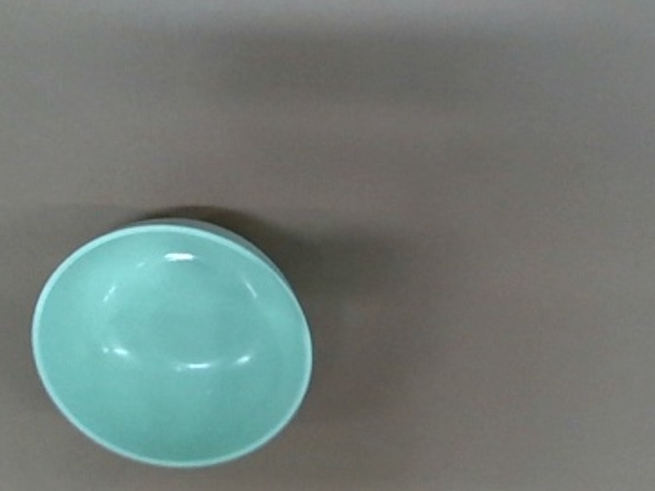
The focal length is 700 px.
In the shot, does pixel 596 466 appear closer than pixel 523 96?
No

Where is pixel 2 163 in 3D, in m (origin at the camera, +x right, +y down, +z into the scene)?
(-0.168, -0.042, 0.356)

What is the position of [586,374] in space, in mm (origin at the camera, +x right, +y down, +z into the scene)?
(150, 75, 409)

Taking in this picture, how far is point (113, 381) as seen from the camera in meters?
0.378

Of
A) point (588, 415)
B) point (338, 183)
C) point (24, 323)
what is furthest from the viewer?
point (588, 415)

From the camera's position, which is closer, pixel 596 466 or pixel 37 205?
pixel 37 205

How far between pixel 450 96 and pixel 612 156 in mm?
89

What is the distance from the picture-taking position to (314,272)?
1.260 ft

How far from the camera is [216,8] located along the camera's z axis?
1.083ft

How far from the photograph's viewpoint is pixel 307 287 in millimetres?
388

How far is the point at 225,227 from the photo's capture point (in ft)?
1.226

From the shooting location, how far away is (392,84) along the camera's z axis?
34.5 cm

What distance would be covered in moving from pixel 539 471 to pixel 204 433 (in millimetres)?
211

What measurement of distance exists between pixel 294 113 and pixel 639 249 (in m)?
0.198

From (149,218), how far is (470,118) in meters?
0.173

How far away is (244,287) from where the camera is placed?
1.223 ft

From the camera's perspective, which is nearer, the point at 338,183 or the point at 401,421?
the point at 338,183

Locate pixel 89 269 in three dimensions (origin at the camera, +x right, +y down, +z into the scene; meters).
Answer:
(-0.119, 0.012, 0.347)

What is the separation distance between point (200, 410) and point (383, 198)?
0.154 m

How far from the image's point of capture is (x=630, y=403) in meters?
0.417

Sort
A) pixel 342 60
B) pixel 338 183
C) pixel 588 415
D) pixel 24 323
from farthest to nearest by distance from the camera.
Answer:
pixel 588 415, pixel 24 323, pixel 338 183, pixel 342 60

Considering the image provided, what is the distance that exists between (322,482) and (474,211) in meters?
0.197

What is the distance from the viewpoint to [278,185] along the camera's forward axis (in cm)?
36.5
